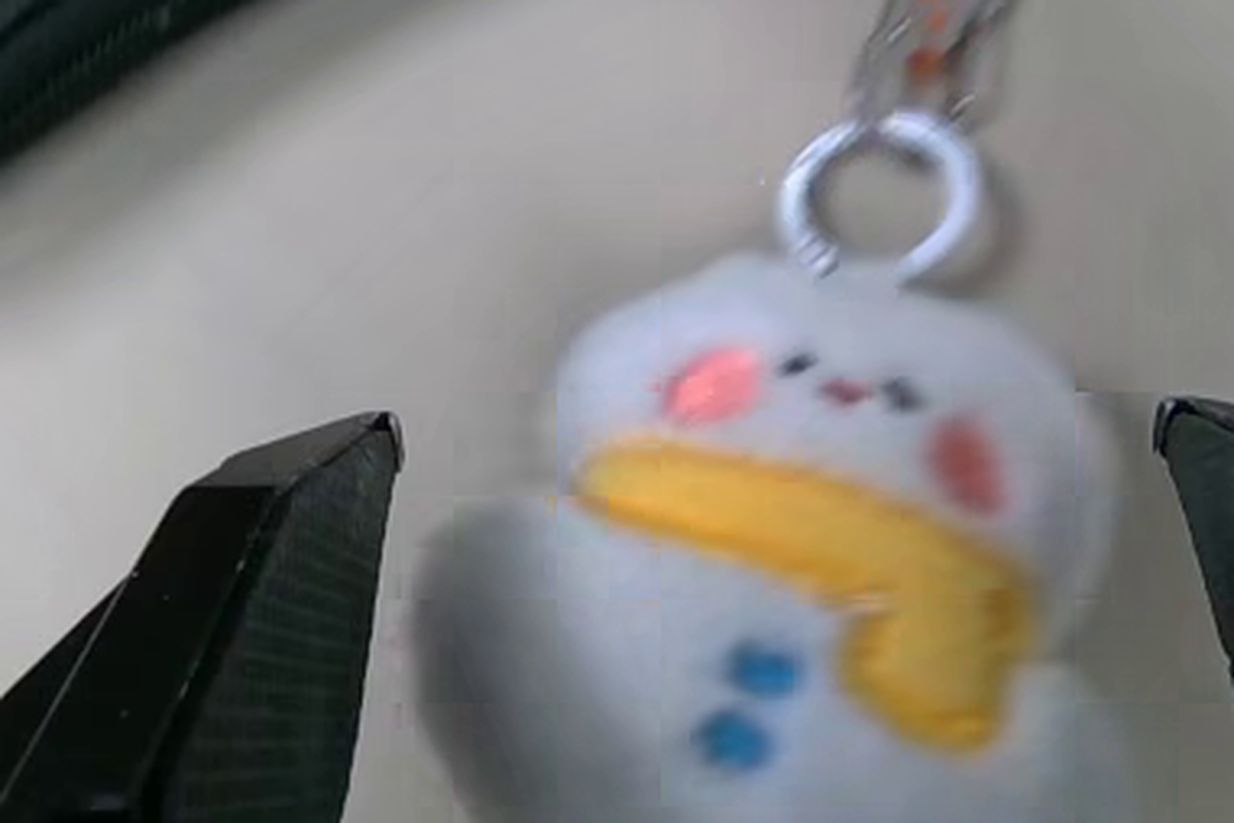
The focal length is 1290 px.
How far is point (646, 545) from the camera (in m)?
0.10
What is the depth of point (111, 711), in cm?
6.3
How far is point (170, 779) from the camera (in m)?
0.06
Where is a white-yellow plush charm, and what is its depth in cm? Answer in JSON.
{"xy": [759, 720], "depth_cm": 9.0}
